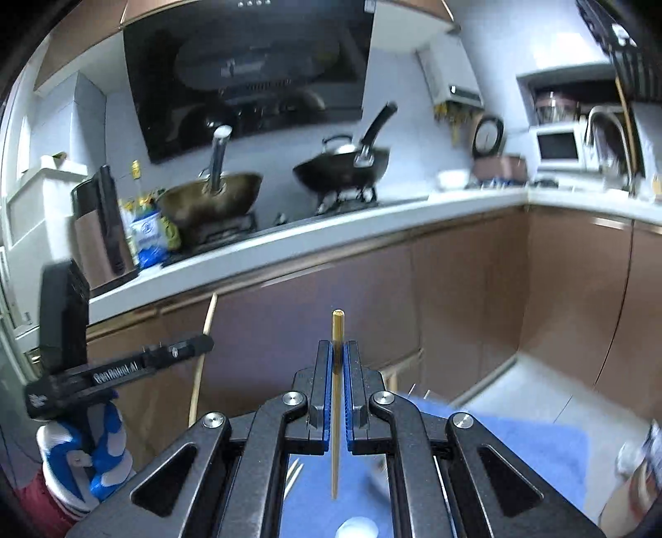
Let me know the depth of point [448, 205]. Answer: 57.4 cm.
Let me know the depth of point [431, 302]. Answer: 64.2 cm.
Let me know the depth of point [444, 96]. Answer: 99.7 cm.
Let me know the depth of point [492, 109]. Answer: 107.3 cm.
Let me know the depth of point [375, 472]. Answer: 28.8 cm.
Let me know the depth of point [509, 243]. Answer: 72.7 cm.
